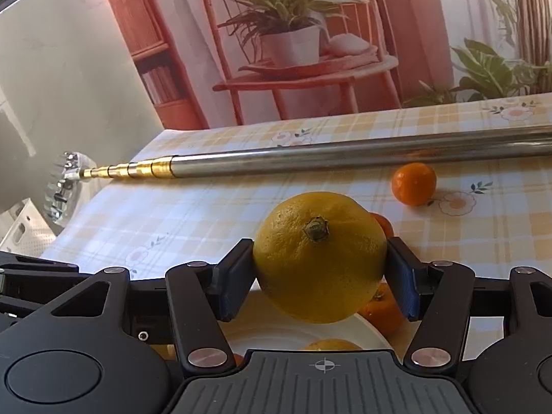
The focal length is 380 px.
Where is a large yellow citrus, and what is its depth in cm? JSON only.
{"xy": [319, 248], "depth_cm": 11.7}
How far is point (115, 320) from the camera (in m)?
0.061
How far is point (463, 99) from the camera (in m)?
0.747
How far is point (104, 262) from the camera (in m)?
0.369
